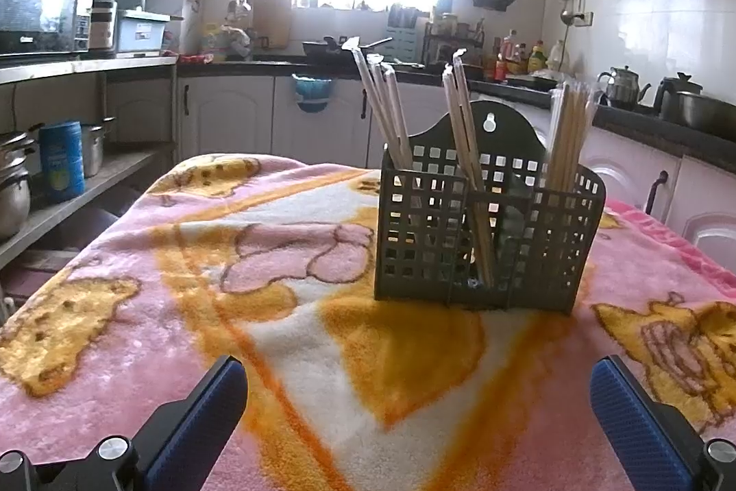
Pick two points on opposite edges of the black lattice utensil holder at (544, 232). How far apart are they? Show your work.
Physical span ≈ 17.8 cm
Edge pixels: (483, 307), (499, 103)
Span in pixels = √((499 - 483)² + (307 - 103)²) = 205 px
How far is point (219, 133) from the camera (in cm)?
157.6
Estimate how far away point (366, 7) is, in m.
1.989
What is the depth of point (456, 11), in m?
2.039
